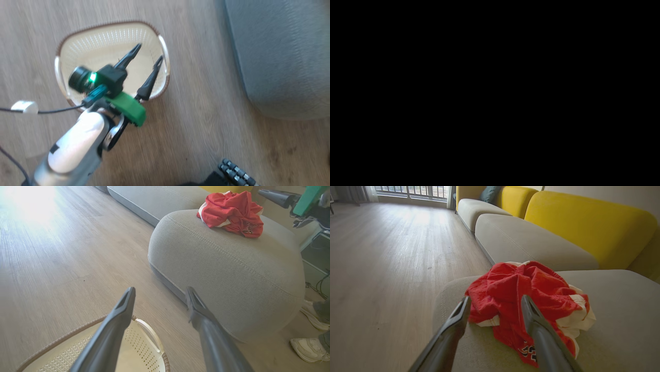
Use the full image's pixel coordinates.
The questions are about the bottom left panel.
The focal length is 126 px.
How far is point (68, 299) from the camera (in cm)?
49.8
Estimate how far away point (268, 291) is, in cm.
33.2
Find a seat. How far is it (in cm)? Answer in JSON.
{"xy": [219, 276], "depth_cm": 39.9}
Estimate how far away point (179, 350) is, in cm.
47.2
